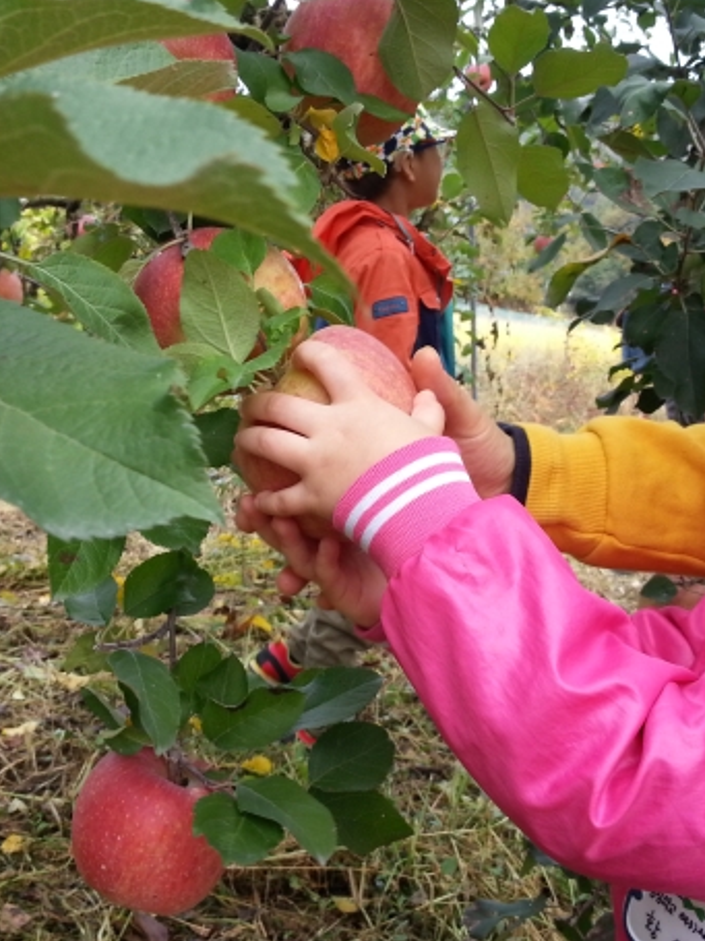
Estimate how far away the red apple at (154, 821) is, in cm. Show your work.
Endpoints: (146, 747), (146, 913)
Actual size ~ 16.0 cm
Apparent size = 913 - 747 = 166 px
Focal length ~ 1050 px
Distance = focal length * actual size / apparent size = 1050 * 16.0 / 166 = 101.2 cm
